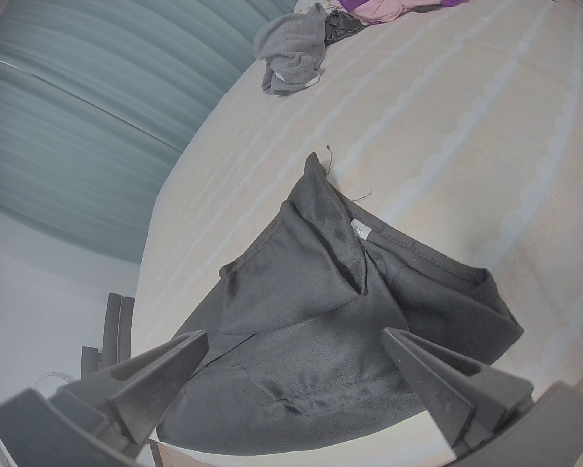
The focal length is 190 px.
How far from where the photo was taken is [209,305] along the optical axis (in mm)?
248

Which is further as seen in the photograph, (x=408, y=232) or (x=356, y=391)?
(x=408, y=232)

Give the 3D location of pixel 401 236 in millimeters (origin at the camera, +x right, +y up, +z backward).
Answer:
(80, -2, -129)

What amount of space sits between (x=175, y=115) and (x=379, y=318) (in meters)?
1.704

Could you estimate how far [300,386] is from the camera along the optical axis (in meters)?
0.124

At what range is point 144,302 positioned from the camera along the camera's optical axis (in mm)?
579

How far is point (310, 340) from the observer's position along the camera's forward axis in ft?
0.445

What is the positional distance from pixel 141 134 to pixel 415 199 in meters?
1.795

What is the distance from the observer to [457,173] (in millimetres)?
115

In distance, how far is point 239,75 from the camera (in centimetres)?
113.8

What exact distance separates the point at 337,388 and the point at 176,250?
0.491 meters

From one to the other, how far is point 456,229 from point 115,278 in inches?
108.29

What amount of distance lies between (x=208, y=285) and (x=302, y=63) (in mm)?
410

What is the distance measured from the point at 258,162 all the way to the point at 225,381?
320 millimetres

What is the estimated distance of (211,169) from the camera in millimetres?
481

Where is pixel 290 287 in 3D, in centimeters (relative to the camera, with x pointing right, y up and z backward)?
(-0.1, -4.7, -16.4)

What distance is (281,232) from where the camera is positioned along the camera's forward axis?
0.639 feet

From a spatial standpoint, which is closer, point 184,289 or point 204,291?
point 204,291

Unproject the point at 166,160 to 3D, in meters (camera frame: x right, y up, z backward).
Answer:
(-1.052, 0.627, -1.387)

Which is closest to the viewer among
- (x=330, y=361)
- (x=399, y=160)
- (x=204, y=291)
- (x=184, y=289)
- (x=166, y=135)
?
(x=330, y=361)

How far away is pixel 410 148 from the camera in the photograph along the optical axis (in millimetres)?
147

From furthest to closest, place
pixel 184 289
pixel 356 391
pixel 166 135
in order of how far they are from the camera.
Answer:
pixel 166 135
pixel 184 289
pixel 356 391
